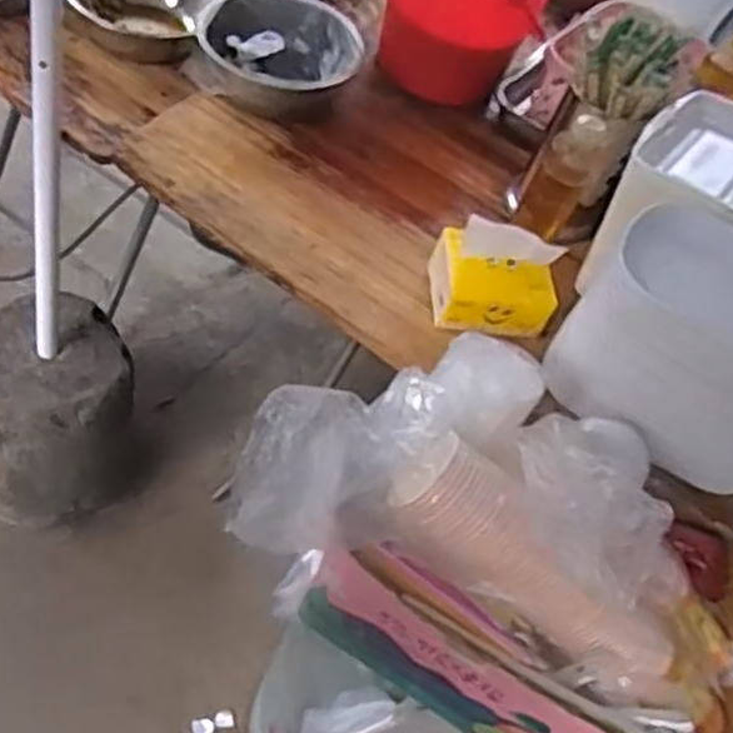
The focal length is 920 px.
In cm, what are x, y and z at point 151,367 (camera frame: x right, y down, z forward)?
(-41.6, 0.1, 173.2)

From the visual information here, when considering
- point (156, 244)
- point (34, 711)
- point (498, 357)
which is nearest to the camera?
point (498, 357)

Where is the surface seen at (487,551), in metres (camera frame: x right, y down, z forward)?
(0.088, 0.138, 0.704)

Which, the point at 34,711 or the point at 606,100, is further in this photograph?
the point at 34,711

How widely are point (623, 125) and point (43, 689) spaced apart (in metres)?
1.099

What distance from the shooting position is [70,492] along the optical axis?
1.381 metres

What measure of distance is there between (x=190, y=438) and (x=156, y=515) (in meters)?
0.162

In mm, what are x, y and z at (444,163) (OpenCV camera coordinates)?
(93, -253, 1164)

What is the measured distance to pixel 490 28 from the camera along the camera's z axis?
1161 millimetres

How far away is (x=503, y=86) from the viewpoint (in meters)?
1.216

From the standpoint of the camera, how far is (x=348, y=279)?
0.989 meters

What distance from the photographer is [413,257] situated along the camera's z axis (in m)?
1.026

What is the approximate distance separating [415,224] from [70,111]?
42.8 centimetres

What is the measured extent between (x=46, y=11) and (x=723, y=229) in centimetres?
69.4

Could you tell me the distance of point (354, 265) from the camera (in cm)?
99.9

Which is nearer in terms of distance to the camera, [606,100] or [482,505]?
[482,505]

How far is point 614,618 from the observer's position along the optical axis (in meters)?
0.732

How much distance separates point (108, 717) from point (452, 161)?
92.6cm

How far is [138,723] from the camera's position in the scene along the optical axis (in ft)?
4.340

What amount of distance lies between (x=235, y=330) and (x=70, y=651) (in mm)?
729

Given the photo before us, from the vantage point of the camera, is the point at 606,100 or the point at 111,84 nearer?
the point at 606,100

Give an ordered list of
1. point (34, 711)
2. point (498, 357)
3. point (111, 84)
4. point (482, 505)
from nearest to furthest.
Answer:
point (482, 505) → point (498, 357) → point (111, 84) → point (34, 711)

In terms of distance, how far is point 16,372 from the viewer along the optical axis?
1305 mm
